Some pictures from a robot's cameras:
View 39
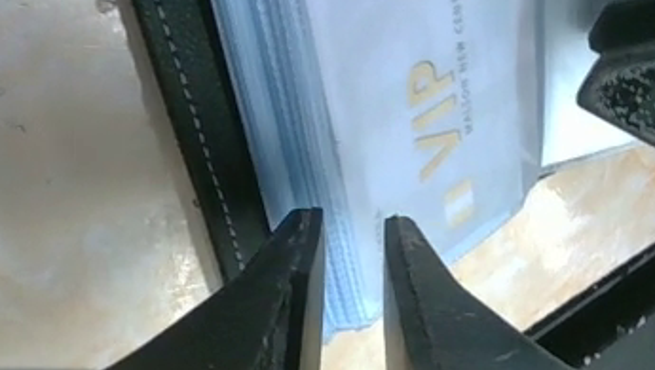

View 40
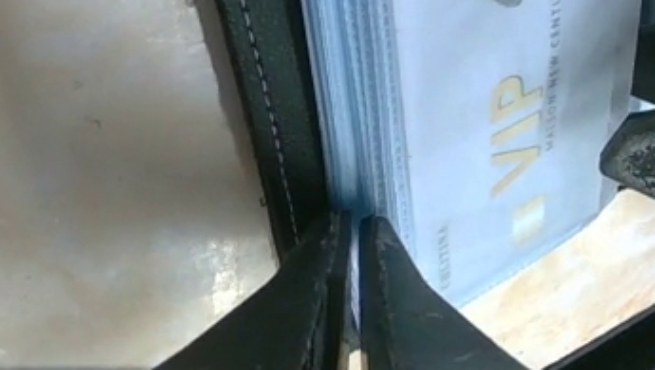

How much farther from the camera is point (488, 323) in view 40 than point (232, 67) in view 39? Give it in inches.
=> 2.8
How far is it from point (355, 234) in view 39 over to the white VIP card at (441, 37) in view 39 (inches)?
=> 1.6
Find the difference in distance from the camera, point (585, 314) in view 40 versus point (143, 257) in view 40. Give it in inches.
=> 3.7
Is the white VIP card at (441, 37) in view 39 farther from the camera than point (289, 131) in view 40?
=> Yes.
